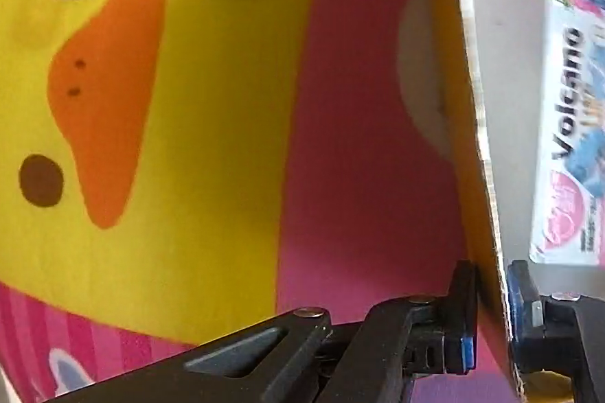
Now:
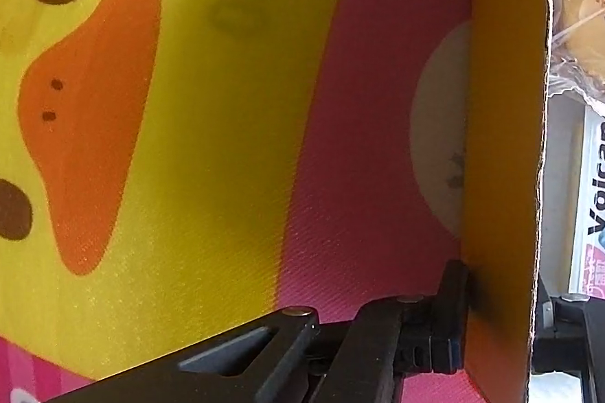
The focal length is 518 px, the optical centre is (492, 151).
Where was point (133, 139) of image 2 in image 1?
[148, 101]
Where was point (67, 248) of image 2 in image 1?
[94, 206]
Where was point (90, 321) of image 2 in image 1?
[116, 271]
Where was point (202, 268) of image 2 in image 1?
[214, 209]
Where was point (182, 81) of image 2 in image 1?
[188, 45]
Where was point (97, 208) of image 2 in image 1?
[119, 166]
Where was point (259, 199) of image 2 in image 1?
[262, 139]
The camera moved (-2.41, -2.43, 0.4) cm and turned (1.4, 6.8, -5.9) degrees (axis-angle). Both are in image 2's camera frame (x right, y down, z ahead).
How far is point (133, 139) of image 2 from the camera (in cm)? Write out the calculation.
Same point in image 1: (148, 101)
Lens distortion: too large to triangulate
Depth by eye ≈ 13.7 cm
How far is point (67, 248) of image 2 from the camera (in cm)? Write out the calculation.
Same point in image 1: (94, 206)
Lens distortion: too large to triangulate
Depth by eye ≈ 12.4 cm
